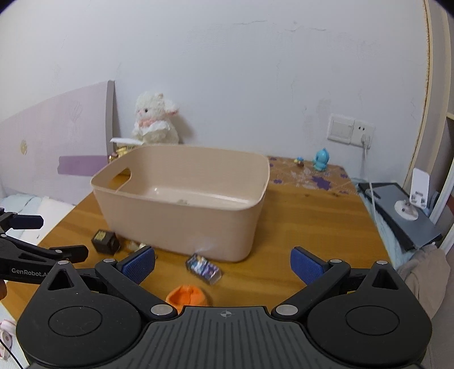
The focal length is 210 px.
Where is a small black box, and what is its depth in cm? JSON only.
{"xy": [104, 241], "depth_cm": 31.7}
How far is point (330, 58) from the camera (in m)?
0.49
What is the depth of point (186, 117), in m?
0.70
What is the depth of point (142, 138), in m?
0.61
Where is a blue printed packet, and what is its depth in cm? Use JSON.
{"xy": [203, 268], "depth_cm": 29.5}
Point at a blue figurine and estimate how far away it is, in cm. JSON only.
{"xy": [321, 160], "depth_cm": 61.0}
